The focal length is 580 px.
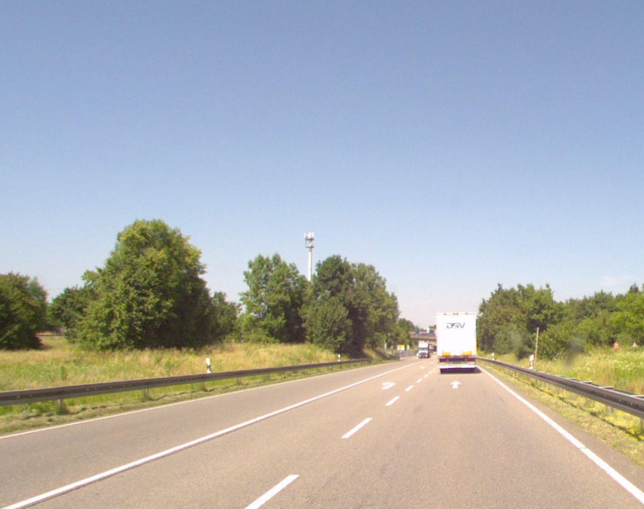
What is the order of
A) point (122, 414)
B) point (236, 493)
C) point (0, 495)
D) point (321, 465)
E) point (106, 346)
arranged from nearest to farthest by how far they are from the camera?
point (236, 493)
point (0, 495)
point (321, 465)
point (122, 414)
point (106, 346)

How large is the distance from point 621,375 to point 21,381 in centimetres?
2048

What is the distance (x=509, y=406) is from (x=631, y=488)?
29.9 ft

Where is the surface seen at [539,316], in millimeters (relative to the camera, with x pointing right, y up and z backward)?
(19788, -5308, -49866)

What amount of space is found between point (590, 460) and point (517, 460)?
980 mm

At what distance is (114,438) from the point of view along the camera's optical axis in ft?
35.5

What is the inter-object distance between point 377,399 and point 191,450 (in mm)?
9079

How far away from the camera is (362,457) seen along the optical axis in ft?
26.2

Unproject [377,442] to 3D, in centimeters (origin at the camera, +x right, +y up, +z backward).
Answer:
(92, -308, -937)

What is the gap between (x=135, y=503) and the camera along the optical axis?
6.16m

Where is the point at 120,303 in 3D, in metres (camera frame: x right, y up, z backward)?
(-13.61, -3.76, -45.27)

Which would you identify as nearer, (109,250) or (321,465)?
(321,465)

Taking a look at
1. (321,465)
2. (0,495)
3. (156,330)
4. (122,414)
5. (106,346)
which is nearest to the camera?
(0,495)

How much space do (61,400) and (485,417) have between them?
10.1m

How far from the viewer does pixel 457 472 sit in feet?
21.6

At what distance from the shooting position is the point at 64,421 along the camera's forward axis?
562 inches

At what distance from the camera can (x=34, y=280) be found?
3398 inches

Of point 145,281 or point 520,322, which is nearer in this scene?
point 145,281

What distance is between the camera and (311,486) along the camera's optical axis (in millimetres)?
6451

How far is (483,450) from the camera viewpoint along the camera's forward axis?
7.93 metres

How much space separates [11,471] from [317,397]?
1185cm

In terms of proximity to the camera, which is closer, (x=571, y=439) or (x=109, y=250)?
(x=571, y=439)

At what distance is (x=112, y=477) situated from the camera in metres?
7.60
